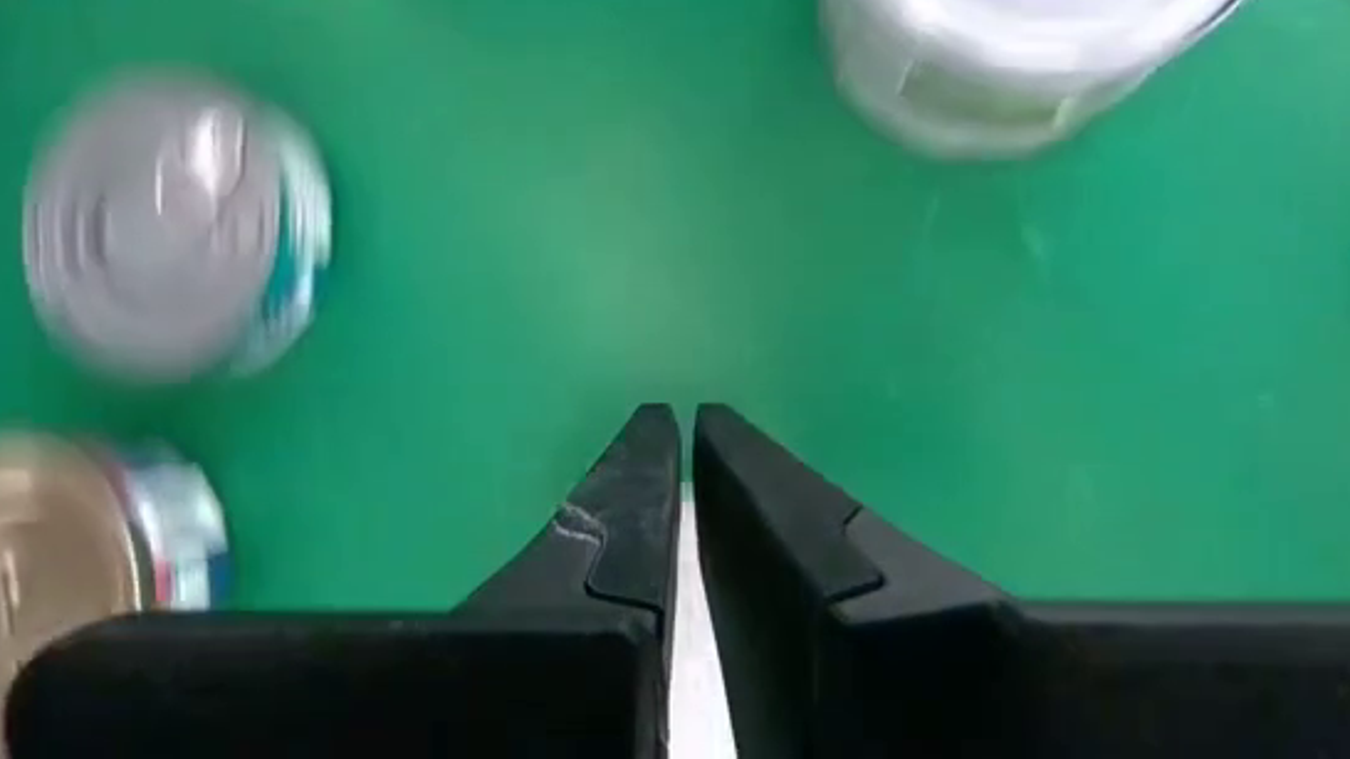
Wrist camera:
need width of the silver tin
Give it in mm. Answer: about 95 mm
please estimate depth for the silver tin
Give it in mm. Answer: about 243 mm
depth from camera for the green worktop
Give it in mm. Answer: about 248 mm
